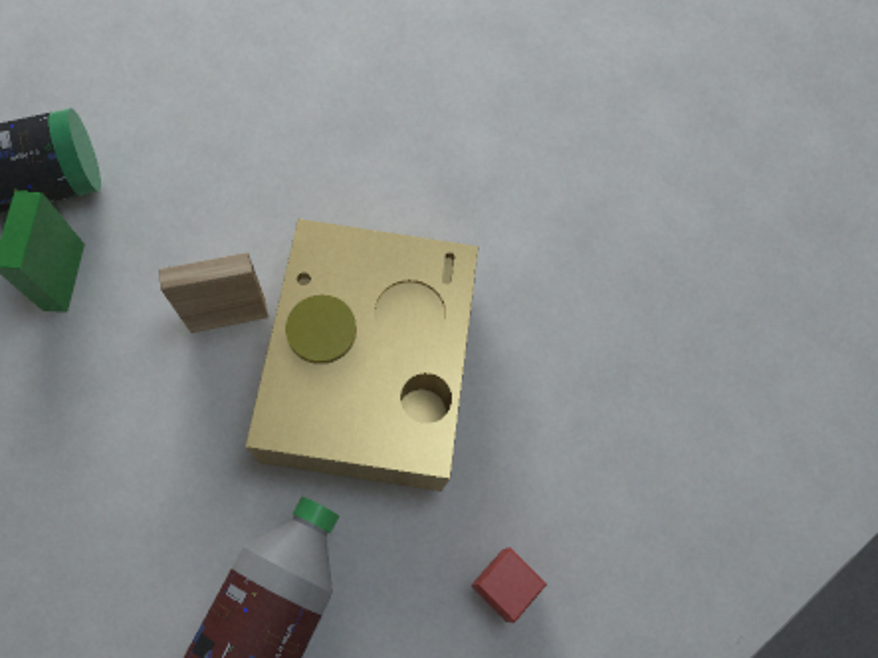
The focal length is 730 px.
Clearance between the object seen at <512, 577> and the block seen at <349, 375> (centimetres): 6.0
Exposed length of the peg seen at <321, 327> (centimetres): 0.7
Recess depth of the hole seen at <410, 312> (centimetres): 0.5
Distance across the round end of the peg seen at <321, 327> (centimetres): 5.0
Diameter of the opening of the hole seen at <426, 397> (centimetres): 3.6
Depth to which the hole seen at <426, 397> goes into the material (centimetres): 4.5
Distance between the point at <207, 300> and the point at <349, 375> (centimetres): 12.0
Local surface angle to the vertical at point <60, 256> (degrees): 0
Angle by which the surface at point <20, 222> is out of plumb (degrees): 89
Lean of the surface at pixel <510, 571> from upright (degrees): 90
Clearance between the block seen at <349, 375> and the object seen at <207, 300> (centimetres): 1.8
